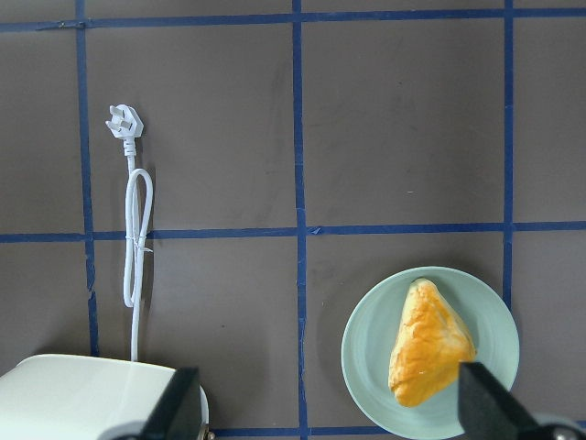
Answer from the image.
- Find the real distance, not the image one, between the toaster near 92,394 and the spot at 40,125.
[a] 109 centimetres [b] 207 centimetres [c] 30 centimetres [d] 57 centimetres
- c
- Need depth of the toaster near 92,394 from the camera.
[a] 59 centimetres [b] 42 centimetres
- b
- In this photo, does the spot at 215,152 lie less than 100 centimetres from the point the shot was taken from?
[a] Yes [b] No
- a
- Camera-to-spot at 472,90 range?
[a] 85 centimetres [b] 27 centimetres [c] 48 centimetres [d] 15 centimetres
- c
